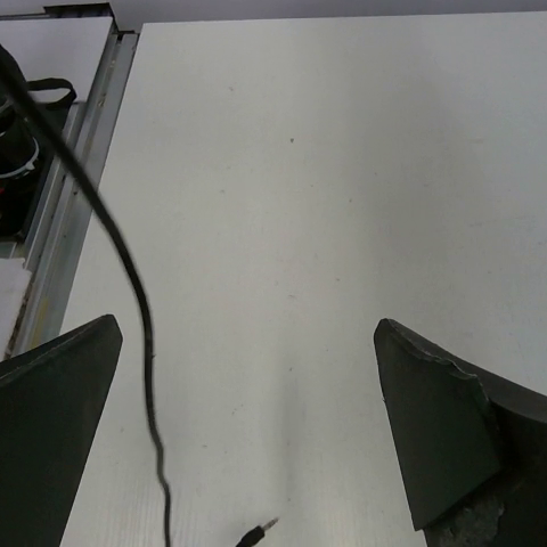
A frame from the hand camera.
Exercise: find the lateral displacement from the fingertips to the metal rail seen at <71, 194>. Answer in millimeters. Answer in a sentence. Taken left-right from the claw, the metal rail seen at <71, 194> is located 206 mm to the left.
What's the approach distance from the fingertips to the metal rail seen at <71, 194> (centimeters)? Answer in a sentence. The remaining forward travel before the fingers are even with the metal rail seen at <71, 194> is 29.4 cm.
